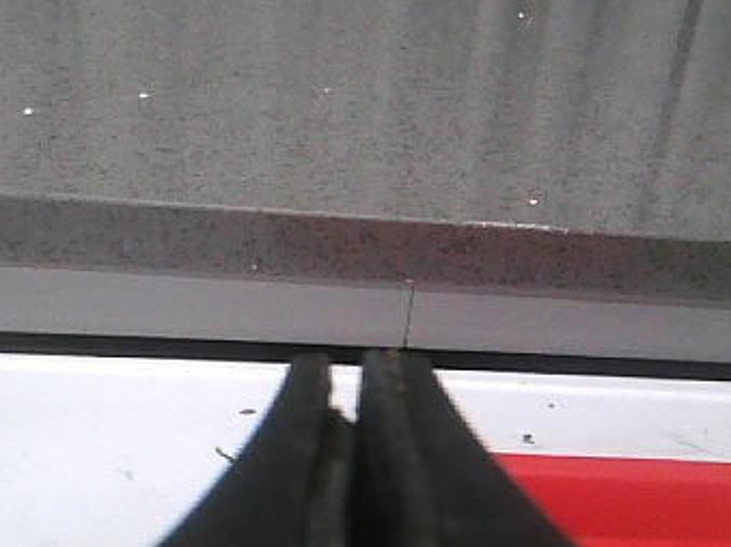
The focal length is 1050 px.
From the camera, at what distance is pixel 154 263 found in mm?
567

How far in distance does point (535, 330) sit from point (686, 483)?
5.37 inches

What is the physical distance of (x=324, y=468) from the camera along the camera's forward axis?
98 millimetres

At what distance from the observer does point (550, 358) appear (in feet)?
2.037

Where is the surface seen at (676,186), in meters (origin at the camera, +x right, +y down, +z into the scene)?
(0.190, -0.053, 0.645)

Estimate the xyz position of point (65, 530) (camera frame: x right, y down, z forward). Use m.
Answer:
(-0.131, 0.112, 0.474)

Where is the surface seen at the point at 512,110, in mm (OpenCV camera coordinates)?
(102, -113, 727)

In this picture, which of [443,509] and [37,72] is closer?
[443,509]

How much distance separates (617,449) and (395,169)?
0.653ft

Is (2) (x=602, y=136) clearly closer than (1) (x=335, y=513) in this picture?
No

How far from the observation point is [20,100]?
64.9 centimetres

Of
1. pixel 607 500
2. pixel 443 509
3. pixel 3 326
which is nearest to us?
pixel 443 509

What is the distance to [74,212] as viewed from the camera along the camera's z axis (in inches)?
21.53

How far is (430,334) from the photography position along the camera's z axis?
60.6cm

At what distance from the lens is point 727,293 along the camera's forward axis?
60.0 cm

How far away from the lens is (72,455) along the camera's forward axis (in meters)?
0.518

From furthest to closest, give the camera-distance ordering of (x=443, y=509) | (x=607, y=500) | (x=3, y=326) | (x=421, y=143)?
(x=421, y=143)
(x=3, y=326)
(x=607, y=500)
(x=443, y=509)

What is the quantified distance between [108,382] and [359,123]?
22.8 cm

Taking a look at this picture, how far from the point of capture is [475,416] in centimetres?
58.0

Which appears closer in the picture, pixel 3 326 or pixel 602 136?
pixel 3 326

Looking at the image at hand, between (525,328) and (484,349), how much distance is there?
27mm

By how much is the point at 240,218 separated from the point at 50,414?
0.137 m

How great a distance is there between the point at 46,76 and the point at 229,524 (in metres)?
0.651
